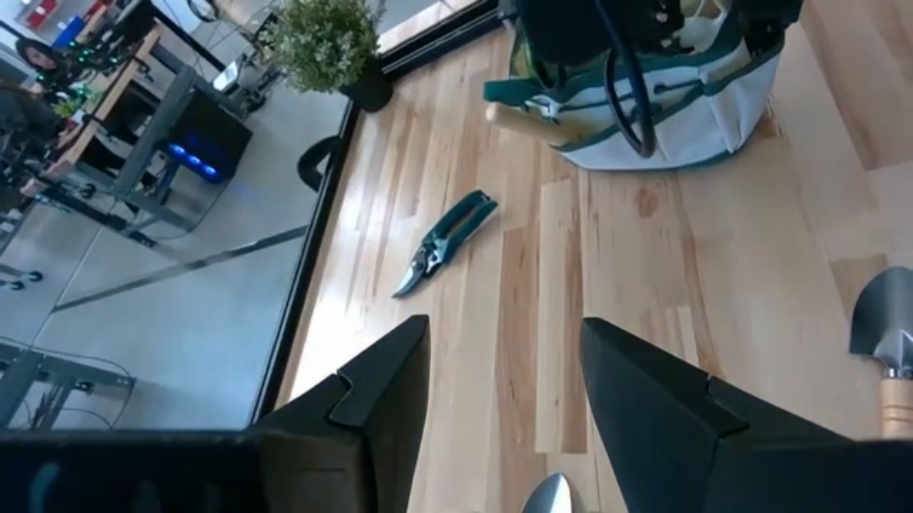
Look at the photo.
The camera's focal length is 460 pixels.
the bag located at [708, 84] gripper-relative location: right by 16.9 centimeters, up by 6.2 centimeters and forward by 25.9 centimeters
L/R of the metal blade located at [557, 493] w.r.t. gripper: right
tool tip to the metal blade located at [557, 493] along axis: 17.4 centimeters
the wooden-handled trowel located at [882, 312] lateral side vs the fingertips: right
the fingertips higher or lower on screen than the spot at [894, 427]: higher
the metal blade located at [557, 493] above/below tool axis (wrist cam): down by 23.4 centimeters
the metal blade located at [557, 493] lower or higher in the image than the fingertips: lower
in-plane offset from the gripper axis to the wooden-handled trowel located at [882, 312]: right by 26.4 centimeters and down by 7.8 centimeters
